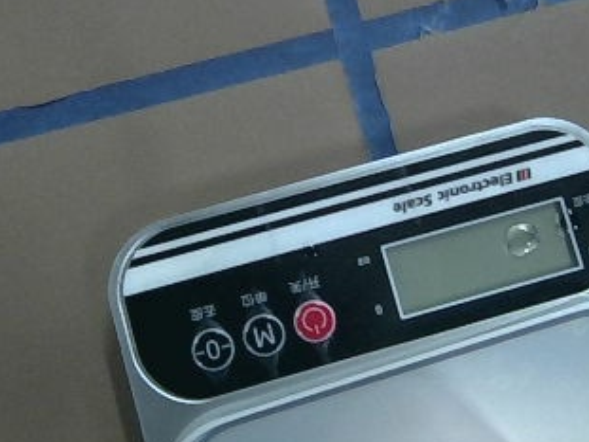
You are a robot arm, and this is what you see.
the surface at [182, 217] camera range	25.0 centimeters
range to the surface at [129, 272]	24.7 centimeters
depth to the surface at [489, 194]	25.1 centimeters
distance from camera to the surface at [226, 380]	24.3 centimeters
